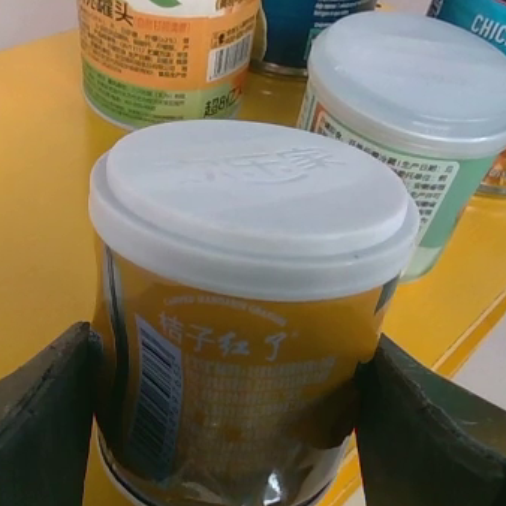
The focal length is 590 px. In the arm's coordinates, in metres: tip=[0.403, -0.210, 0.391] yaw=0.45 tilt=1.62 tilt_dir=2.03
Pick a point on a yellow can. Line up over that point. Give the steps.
Yellow can: pixel (252, 207)
Spot straight below the gripper: (224, 340)
Offset right in the image ~ -0.003 m
Offset up in the image ~ -0.011 m, after correcting for the viewing angle (in raw pixels, the point is above the landing spot)
Image right, in the arm's axes = (cos(yaw), sin(yaw)) = (cos(0.45), sin(0.45)) = (0.900, 0.435)
Image up, in the arm's axes = (-sin(yaw), cos(yaw)) = (-0.435, 0.900)
Move = offset right * image right + offset up * image up = -0.003 * (0.900, 0.435) + (-0.011) * (-0.435, 0.900) = (0.002, -0.011) m
New position = tip + move = (0.403, -0.210) + (0.002, -0.011) = (0.405, -0.221) m
Distance to move = sqrt(0.002**2 + (-0.011)**2) = 0.011 m
Already lined up (within 0.02 m)? 0.011 < 0.02, so yes
